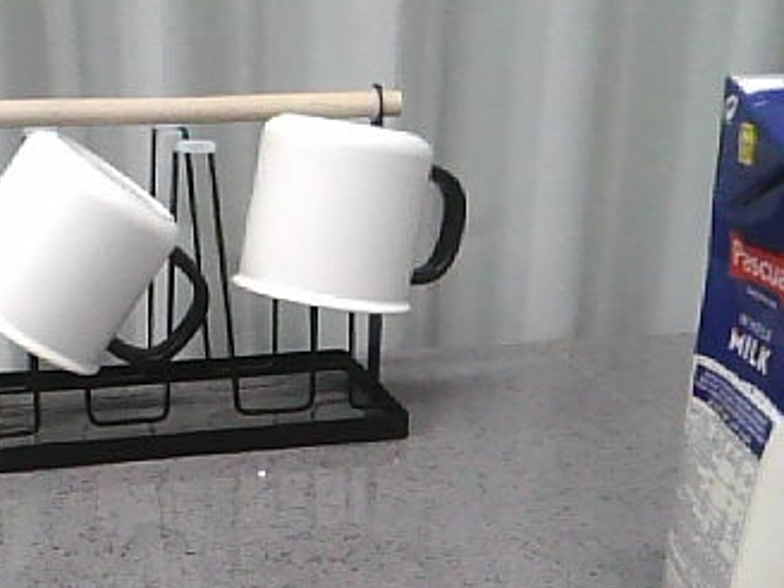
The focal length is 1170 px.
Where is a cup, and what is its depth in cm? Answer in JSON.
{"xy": [340, 187], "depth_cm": 55.8}
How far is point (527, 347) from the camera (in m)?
0.822
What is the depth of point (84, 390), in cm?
69.3
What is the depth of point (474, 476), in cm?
60.4
